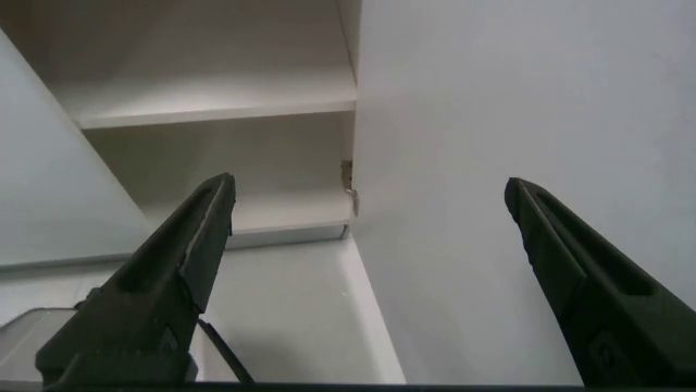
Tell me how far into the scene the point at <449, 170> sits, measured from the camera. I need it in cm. 26.8 centimetres
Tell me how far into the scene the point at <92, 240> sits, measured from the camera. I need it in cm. 62.9 centimetres
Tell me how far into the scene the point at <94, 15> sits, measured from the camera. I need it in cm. 57.1 centimetres
